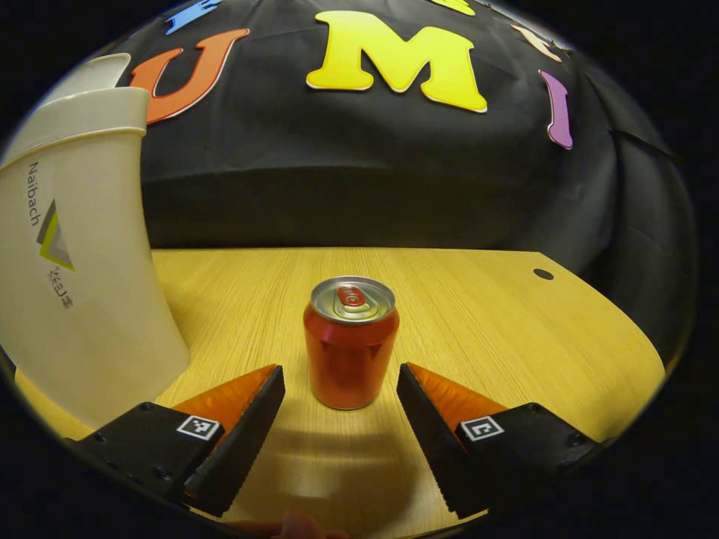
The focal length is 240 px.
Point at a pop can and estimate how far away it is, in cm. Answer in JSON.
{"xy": [351, 318], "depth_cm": 13.0}
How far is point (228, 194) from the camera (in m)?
0.374
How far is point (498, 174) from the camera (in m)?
0.391
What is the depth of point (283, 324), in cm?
27.1
